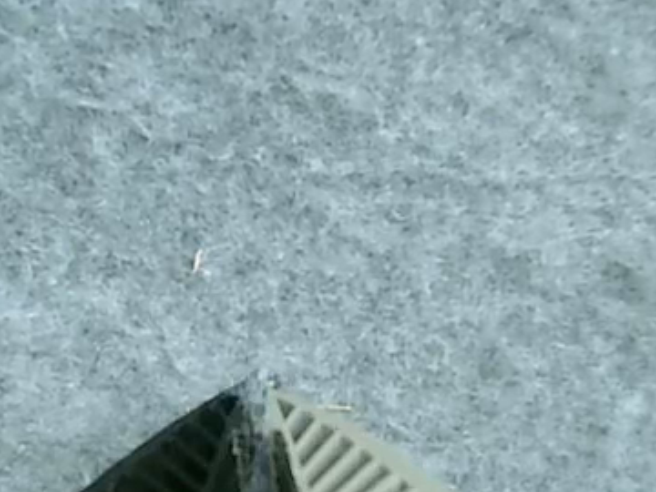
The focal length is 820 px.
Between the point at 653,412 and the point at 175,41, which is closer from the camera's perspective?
the point at 175,41

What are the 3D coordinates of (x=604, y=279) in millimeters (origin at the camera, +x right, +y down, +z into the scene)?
(47, 6, 143)

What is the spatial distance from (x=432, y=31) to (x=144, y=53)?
0.149 ft

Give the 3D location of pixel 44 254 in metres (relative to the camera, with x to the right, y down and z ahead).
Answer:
(-0.049, 0.001, 0.140)

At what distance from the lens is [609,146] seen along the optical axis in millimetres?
137

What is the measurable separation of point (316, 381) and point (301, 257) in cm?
2.4

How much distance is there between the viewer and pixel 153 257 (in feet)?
0.46

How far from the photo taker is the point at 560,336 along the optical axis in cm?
14.6

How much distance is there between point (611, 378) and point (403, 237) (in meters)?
0.05

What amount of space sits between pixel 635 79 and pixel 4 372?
118mm

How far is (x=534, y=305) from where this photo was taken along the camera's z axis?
0.474 ft

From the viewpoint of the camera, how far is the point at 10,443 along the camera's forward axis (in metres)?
0.15

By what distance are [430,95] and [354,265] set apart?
0.101 feet

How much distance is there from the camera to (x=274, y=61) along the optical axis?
132 mm

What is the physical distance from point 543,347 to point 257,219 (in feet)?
0.18

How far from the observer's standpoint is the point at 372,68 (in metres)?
0.13

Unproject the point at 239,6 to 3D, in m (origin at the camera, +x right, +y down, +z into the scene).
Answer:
(-0.014, -0.037, 0.130)

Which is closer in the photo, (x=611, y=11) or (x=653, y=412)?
(x=611, y=11)

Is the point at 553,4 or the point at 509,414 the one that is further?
the point at 509,414

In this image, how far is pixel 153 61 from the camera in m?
0.13

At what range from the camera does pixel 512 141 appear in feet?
0.45
